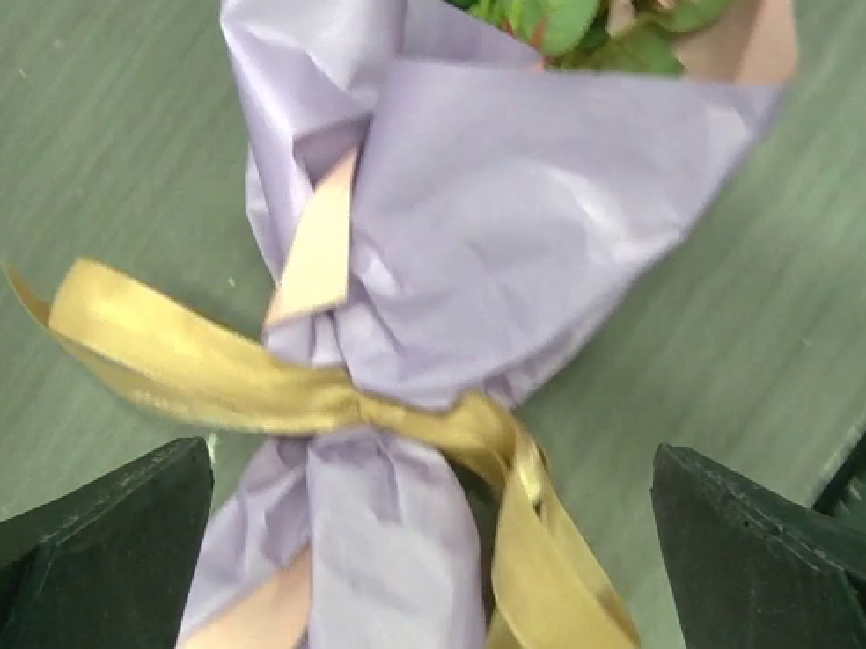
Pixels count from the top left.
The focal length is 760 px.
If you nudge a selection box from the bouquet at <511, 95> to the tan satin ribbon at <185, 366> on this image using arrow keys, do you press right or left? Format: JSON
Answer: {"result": "left"}
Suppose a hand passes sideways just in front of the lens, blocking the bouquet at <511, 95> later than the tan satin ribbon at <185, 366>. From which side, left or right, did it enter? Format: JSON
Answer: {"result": "left"}
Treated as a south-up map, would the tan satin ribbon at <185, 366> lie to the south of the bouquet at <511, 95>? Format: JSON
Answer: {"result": "no"}
